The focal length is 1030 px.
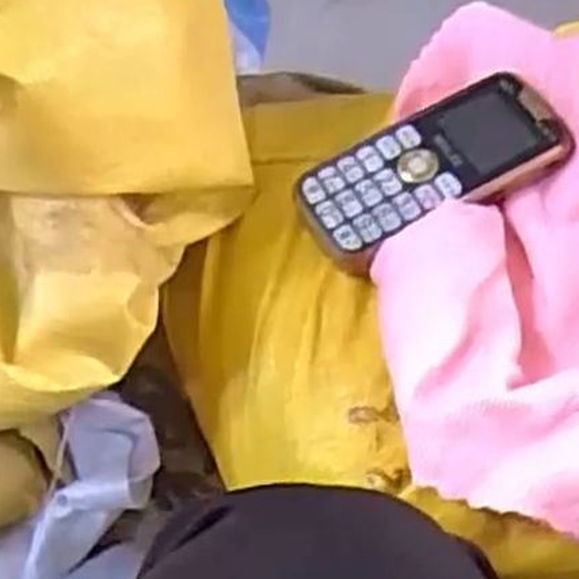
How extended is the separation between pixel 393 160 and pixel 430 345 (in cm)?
9.6

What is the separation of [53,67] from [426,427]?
8.01 inches

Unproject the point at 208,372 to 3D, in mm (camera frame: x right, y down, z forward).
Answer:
(-41, 42, 527)

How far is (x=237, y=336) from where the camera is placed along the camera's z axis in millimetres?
515

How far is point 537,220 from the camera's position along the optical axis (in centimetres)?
47.9

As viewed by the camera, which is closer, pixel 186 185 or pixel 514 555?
pixel 514 555

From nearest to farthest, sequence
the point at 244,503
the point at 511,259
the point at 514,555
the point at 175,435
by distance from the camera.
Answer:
the point at 244,503
the point at 514,555
the point at 511,259
the point at 175,435

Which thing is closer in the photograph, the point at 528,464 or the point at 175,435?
the point at 528,464

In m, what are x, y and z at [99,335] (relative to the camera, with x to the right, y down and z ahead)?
(-0.080, 0.020, 0.439)

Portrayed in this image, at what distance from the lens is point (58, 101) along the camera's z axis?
1.335 feet

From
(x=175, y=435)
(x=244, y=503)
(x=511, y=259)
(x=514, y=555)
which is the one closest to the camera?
(x=244, y=503)

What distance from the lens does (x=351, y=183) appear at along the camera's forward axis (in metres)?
0.481

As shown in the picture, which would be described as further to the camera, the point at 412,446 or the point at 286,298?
the point at 286,298

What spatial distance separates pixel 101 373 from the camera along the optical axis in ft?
1.479

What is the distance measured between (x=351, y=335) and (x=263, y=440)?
0.208 ft

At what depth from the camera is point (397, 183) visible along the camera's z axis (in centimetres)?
48.0

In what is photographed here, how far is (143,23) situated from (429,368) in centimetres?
18.4

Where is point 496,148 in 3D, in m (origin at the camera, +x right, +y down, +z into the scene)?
(0.097, -0.066, 0.482)

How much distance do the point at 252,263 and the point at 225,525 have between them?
0.171 meters

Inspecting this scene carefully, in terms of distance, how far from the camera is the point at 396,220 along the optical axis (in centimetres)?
46.7

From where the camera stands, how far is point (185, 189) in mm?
487

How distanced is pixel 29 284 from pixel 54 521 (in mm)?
145

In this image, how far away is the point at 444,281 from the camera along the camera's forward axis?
455 mm
